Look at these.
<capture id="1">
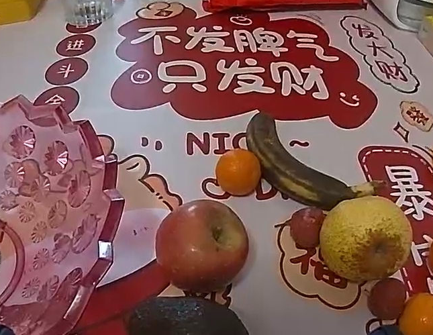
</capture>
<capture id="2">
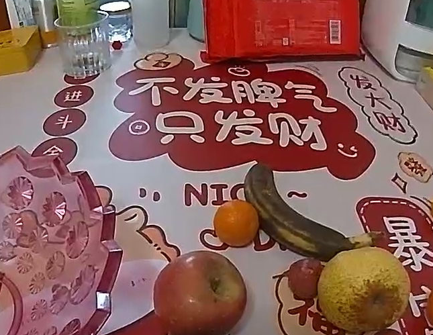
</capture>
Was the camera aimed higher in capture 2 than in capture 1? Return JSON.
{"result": "yes"}
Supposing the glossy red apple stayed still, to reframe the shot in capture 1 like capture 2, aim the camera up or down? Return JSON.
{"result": "up"}
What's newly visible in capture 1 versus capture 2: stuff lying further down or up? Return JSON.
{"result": "down"}
